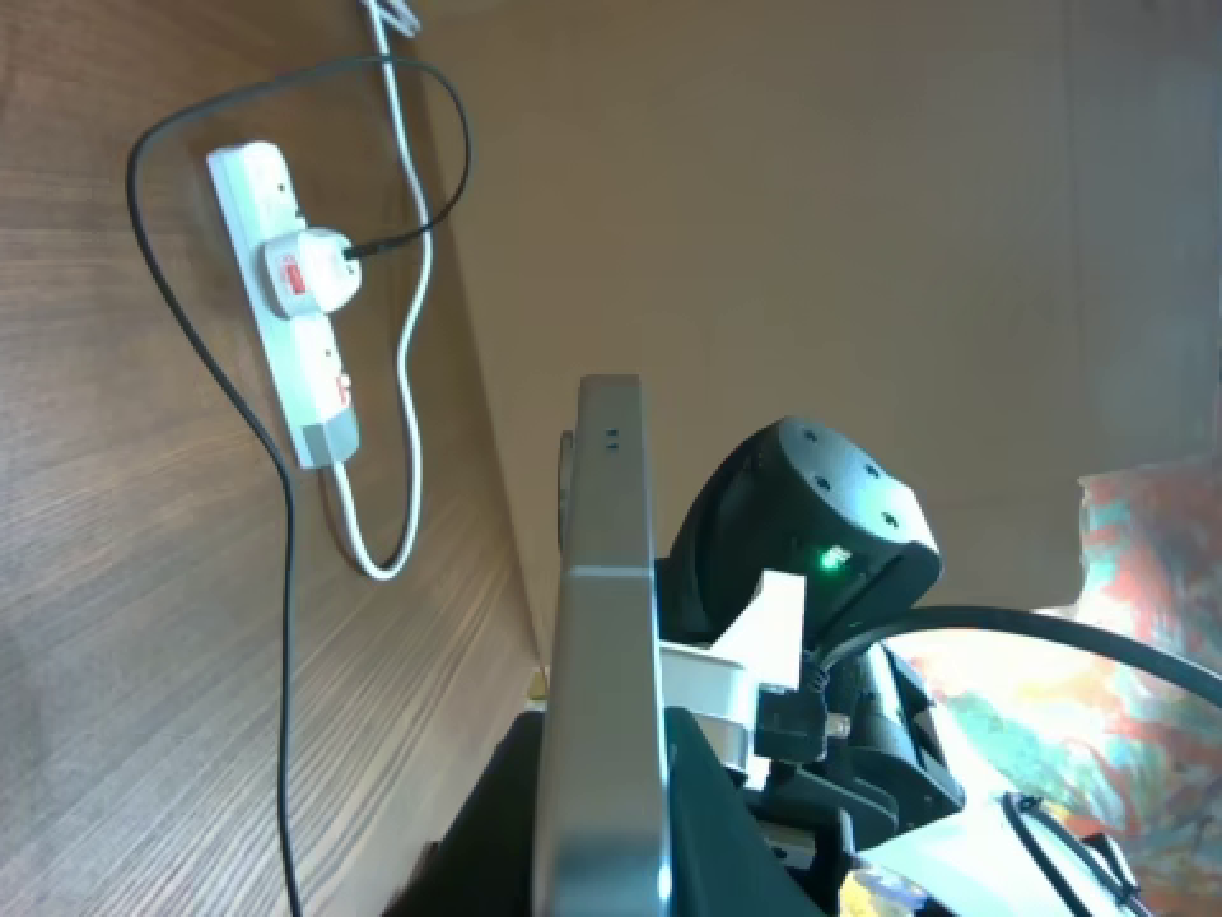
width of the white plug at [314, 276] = 5.1 cm
